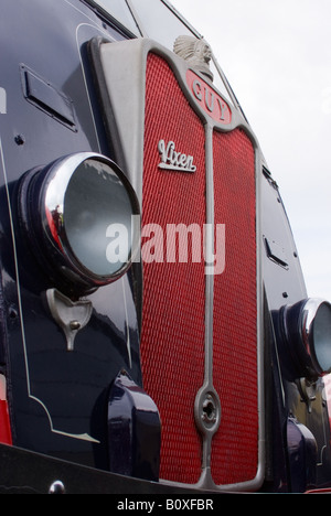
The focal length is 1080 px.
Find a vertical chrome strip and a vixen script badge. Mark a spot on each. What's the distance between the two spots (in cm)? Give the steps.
Vertical chrome strip: at (207, 384), depth ≈ 215.6 cm
Vixen script badge: at (174, 158), depth ≈ 220.3 cm
Difference across the image ≈ 46.0 cm
Depth difference = 220.3 − 215.6 = 4.7 cm
Total distance = √(difference across the image² + depth difference²) = √(46.0² + 4.7²) = 46.2 cm
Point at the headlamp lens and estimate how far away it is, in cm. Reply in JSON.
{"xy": [81, 219], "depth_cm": 173.1}
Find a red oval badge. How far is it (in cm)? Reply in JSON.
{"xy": [209, 98], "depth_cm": 237.4}
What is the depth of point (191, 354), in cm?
213.4
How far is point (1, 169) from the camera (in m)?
1.761
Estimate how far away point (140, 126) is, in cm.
209.3
